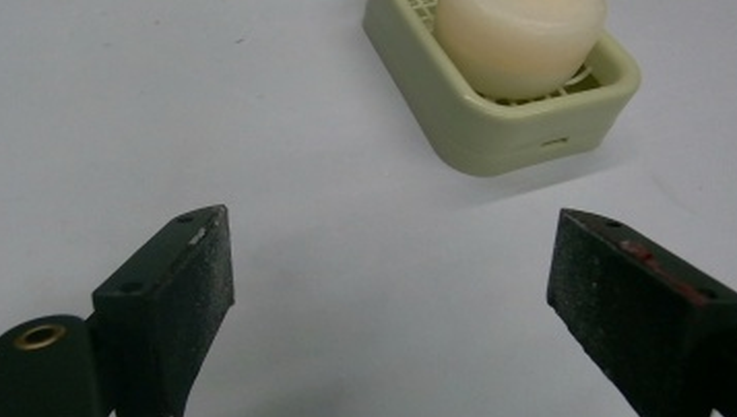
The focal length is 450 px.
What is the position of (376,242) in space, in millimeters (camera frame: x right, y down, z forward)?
(3, 13, 168)

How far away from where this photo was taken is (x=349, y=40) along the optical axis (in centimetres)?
22.9

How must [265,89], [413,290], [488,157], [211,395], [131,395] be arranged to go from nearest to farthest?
[131,395]
[211,395]
[413,290]
[488,157]
[265,89]

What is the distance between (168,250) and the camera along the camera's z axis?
7.6cm

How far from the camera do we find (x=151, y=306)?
0.063 m

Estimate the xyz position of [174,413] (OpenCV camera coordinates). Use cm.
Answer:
(-3.0, 3.2, 6.8)

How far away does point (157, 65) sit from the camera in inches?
8.05

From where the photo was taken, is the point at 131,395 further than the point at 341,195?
No

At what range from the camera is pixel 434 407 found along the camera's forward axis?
0.140 metres

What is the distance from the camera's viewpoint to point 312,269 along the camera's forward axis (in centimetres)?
16.0

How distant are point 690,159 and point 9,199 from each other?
0.938 feet

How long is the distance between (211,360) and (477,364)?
0.086m

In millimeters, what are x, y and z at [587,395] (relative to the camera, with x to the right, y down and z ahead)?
(71, 61, 148)

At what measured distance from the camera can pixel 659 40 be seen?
26.0cm

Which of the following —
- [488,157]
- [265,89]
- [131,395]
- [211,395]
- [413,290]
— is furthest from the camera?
[265,89]

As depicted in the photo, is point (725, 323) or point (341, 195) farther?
point (341, 195)

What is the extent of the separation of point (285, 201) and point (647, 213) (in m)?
0.149

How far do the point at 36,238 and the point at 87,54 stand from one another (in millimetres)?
98

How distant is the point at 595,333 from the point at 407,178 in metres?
0.110

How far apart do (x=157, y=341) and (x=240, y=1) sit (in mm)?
220

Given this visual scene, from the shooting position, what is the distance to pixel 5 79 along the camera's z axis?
7.43 inches

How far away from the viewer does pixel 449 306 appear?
158 millimetres

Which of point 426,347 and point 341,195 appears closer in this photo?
point 426,347
